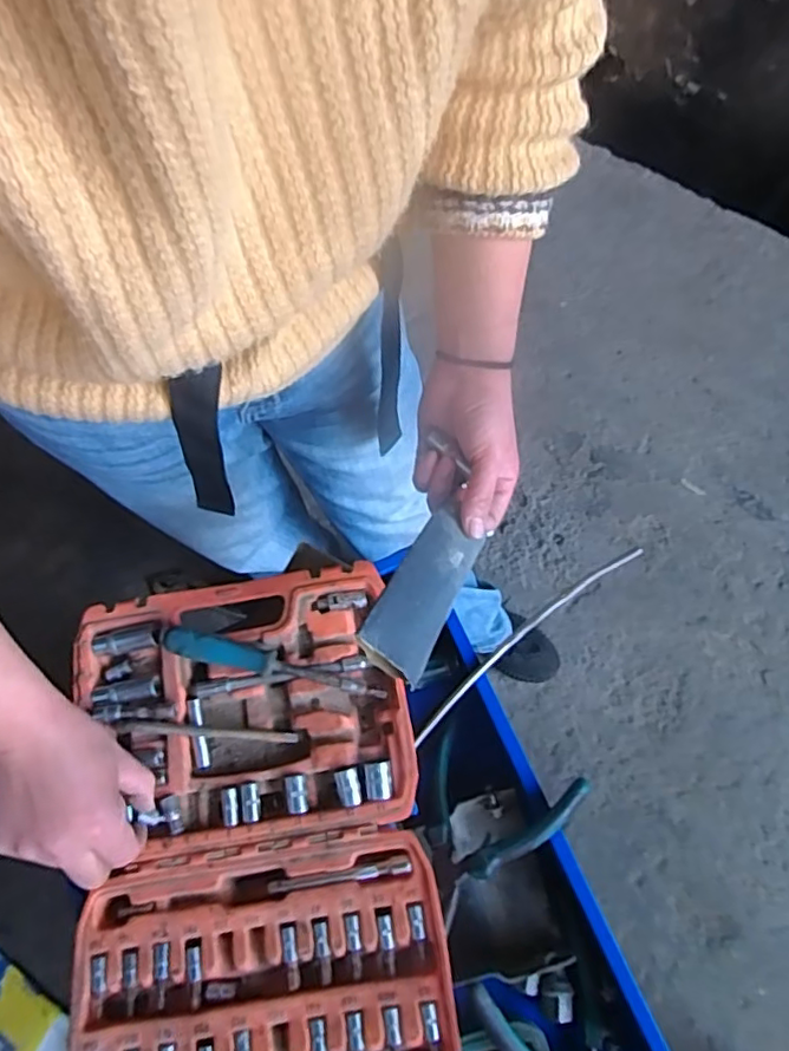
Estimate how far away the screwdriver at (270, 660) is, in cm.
49.0
